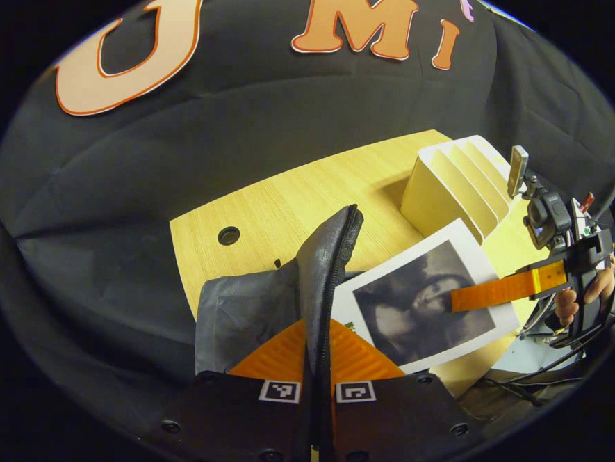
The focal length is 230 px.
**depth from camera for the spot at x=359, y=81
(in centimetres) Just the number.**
44.6

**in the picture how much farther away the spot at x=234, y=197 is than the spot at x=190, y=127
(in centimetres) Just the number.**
23.0

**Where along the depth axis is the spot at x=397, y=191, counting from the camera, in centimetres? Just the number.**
58.9

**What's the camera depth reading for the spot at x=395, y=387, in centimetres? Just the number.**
5.8

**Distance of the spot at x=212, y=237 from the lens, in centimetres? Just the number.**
51.1

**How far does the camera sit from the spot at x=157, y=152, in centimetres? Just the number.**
36.3

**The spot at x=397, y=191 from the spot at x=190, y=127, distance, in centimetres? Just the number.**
55.6

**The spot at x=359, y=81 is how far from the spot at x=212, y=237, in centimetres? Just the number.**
59.6

